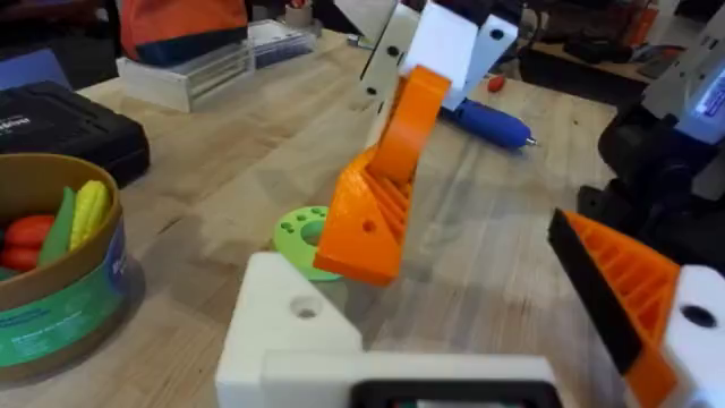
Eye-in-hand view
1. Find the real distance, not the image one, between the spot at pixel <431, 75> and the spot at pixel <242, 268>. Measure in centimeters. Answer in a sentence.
The segment joining the spot at pixel <431, 75> and the spot at pixel <242, 268> has a length of 25.2cm.
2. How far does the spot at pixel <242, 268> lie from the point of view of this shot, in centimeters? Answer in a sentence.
The camera sees the spot at pixel <242, 268> at a depth of 37.1cm.
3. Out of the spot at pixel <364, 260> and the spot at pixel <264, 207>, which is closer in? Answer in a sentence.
Of the spot at pixel <364, 260> and the spot at pixel <264, 207>, the one in front from the camera's view is the spot at pixel <364, 260>.
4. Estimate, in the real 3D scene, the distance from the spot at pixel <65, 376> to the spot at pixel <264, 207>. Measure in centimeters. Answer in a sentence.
The actual distance between the spot at pixel <65, 376> and the spot at pixel <264, 207> is close to 22.3cm.
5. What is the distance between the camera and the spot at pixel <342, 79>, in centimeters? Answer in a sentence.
The camera sees the spot at pixel <342, 79> at a depth of 76.4cm.
